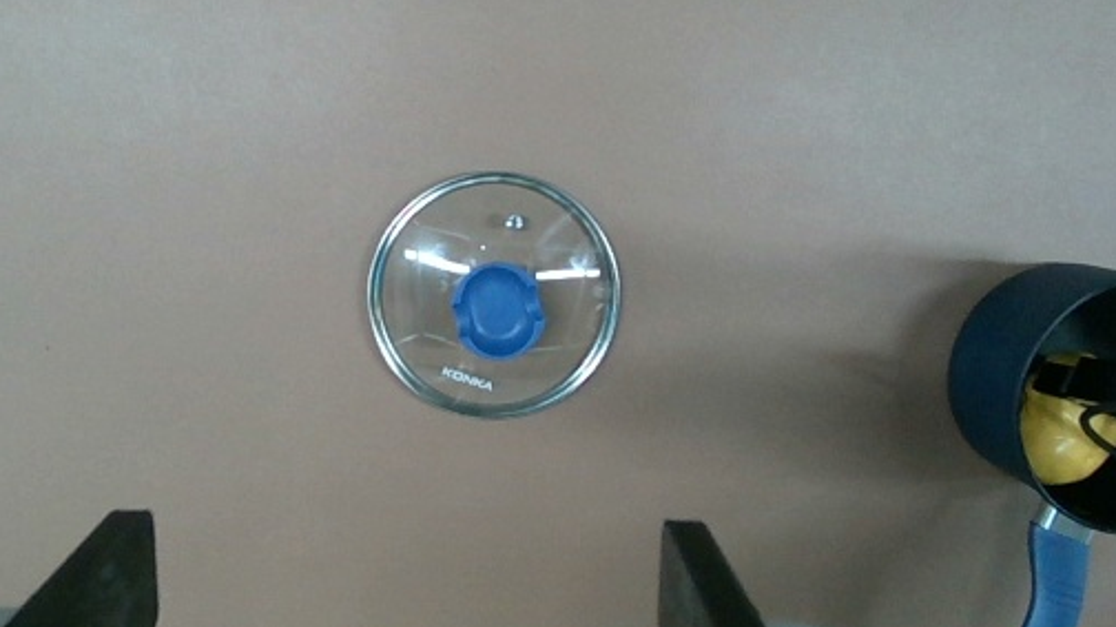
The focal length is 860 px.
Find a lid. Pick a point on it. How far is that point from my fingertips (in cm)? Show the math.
Where the fingertips would meet: pixel (409, 569), depth ≈ 16.4 cm
Lid: pixel (492, 280), depth ≈ 53.8 cm
Ahead = object depth - fingertip depth = 53.8 - 16.4 = 37.4 cm
Right of the fingertips ≈ 2.9 cm
Down from the fingertips ≈ -4.0 cm
Straight-line distance = √(ahead² + right² + down²) = √(37.4² + 2.9² + (-4.0)²) = 37.7 cm
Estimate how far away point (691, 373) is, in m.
0.610
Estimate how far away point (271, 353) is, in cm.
59.8
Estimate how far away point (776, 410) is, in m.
0.615
